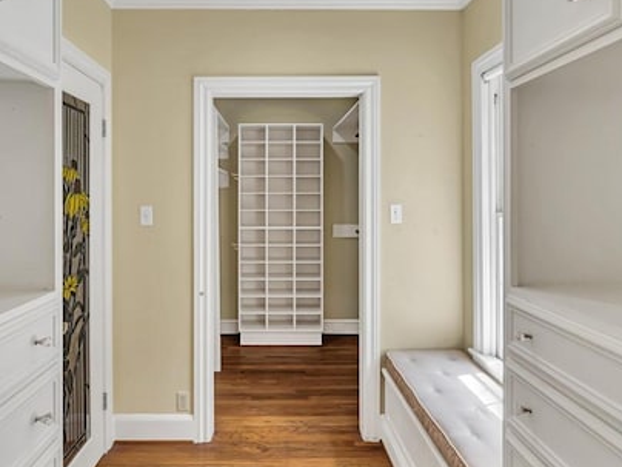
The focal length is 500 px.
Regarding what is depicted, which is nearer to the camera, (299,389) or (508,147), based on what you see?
(508,147)

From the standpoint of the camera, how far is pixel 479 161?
2812 mm

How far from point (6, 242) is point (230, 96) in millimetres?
1825

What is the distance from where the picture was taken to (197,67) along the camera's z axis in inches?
114

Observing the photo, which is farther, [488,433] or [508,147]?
[488,433]

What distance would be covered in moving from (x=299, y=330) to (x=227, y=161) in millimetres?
1993

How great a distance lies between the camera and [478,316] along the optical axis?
2846 mm

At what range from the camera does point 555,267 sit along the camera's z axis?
1.31 meters

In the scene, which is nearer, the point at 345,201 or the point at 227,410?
the point at 227,410

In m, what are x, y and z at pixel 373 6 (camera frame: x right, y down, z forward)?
(0.36, -1.31, 2.93)

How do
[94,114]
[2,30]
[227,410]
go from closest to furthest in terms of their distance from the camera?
[2,30]
[94,114]
[227,410]

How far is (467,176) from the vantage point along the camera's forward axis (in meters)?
2.95

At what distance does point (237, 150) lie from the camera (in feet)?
17.7

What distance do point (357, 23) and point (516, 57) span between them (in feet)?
6.13

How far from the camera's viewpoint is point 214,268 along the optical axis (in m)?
3.70

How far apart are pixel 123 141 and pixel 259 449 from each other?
6.40 ft

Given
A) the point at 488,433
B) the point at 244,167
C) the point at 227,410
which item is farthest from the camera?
the point at 244,167

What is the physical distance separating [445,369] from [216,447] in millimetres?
1379

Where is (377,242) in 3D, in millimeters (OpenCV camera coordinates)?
(388, 54, 2972)

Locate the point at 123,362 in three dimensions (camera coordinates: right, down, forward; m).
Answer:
(-1.11, 0.77, 2.93)

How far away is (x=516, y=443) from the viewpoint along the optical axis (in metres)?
1.25

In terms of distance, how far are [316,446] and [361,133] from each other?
6.11 ft

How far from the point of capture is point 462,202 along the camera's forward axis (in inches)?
118
